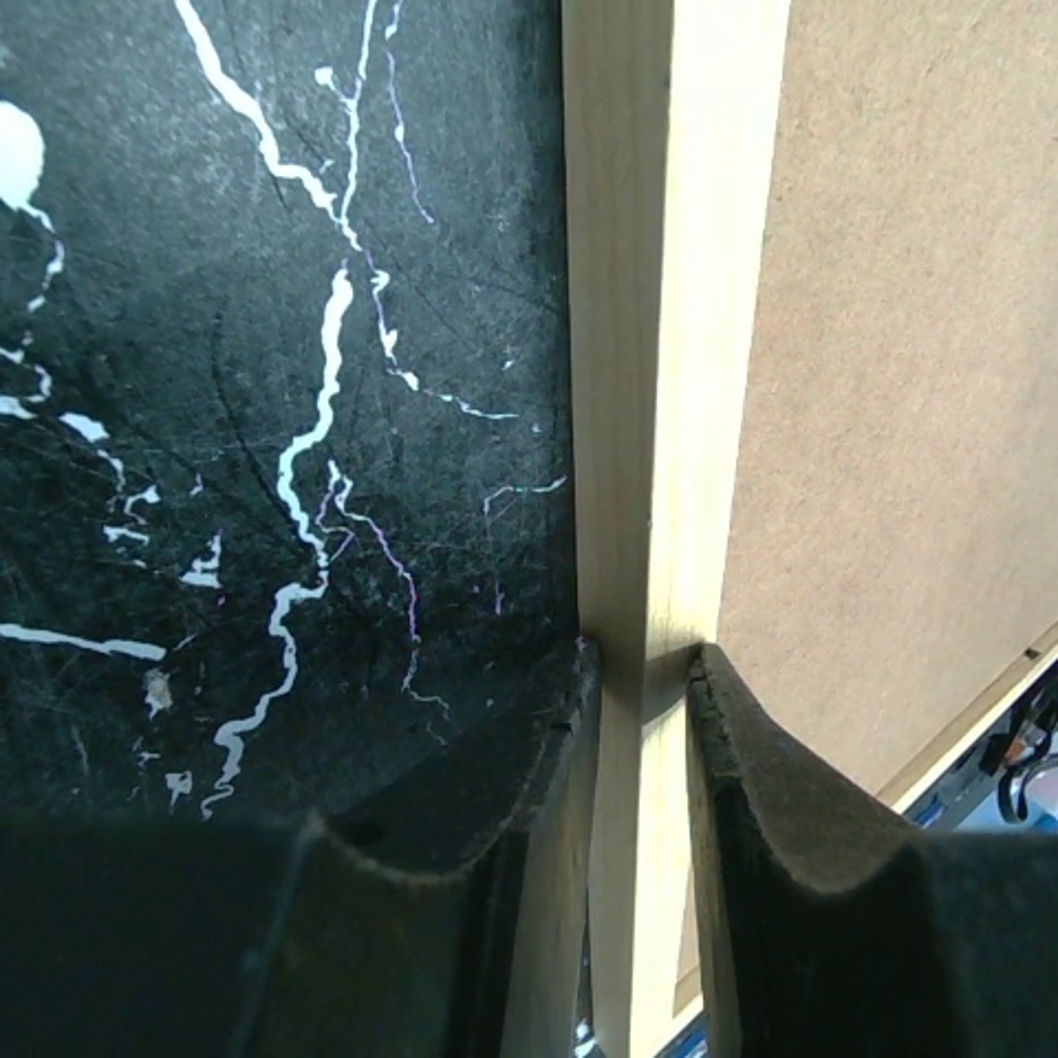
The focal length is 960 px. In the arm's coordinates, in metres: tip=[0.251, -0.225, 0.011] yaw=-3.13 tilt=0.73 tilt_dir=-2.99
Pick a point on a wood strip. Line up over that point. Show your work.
Wood strip: at (668, 65)
Where the gripper would land: (633, 652)
Gap right in the picture ≈ 0.000 m
Gap up in the picture ≈ 0.089 m
Picture right, in the arm's axes = (cos(yaw), sin(yaw)) = (cos(-3.13), sin(-3.13)) = (-1.000, -0.012)
Picture up, in the arm's axes = (-sin(yaw), cos(yaw)) = (0.012, -1.000)
Move = gap right · picture right + gap up · picture up = 0.000 · (-1.000, -0.012) + 0.089 · (0.012, -1.000) = (0.001, -0.089) m
New position = tip + move = (0.251, -0.225) + (0.001, -0.089) = (0.252, -0.314) m
Length of the move = √(0.001² + (-0.089)²) = 0.089 m
Already lined up (within 0.02 m)? 0.089 ≥ 0.02, so no
